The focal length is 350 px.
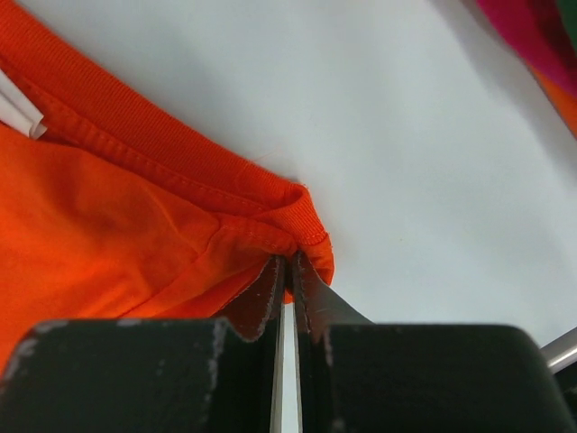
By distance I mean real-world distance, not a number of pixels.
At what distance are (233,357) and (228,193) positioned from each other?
0.104m

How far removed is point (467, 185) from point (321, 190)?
0.202 ft

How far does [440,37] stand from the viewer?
11.7 centimetres

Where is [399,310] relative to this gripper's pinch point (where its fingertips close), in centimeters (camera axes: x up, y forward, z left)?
(-2.9, 1.8, -5.2)

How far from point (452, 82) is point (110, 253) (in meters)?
0.150

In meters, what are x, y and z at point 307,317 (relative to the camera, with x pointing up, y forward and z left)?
(-0.023, 0.077, -0.002)

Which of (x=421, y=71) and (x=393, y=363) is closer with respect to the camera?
(x=393, y=363)

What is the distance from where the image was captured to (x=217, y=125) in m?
0.125

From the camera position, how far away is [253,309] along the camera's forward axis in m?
0.080

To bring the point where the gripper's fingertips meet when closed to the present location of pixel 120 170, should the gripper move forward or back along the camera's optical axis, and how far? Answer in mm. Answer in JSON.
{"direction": "back", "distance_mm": 23}

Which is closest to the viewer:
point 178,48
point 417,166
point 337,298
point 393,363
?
point 393,363

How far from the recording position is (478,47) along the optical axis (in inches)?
4.70

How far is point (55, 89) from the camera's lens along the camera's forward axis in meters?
0.117

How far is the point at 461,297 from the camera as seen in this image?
167mm

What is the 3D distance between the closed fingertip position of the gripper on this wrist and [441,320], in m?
0.085

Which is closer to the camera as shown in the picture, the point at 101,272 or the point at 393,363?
the point at 393,363

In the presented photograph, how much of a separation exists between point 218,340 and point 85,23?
12.4 cm

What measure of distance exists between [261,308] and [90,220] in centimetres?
9.3

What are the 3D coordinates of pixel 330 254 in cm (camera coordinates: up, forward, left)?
(-1.6, 14.5, -1.4)

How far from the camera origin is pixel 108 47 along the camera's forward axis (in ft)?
0.365

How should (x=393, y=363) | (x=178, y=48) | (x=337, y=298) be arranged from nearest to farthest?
(x=393, y=363) → (x=337, y=298) → (x=178, y=48)

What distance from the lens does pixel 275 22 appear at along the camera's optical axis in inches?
4.40

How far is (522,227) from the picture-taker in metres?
0.153

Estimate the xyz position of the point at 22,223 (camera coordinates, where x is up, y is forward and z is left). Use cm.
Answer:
(-0.2, 13.0, 10.8)

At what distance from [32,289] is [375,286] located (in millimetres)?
151

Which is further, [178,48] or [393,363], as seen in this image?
[178,48]

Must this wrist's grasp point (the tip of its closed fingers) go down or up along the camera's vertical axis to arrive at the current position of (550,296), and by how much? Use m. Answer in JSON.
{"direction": "down", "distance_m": 0.023}
